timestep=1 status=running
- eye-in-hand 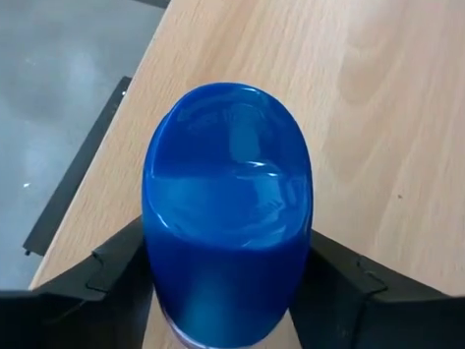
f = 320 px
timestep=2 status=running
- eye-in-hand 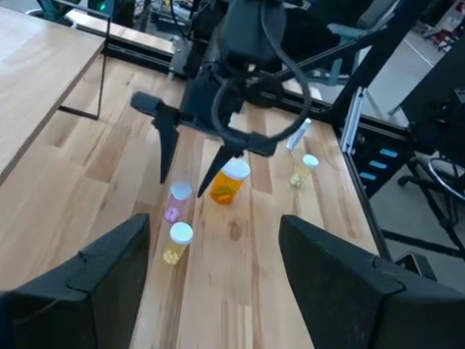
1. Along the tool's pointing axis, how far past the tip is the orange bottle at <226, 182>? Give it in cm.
approx. 35.0 centimetres
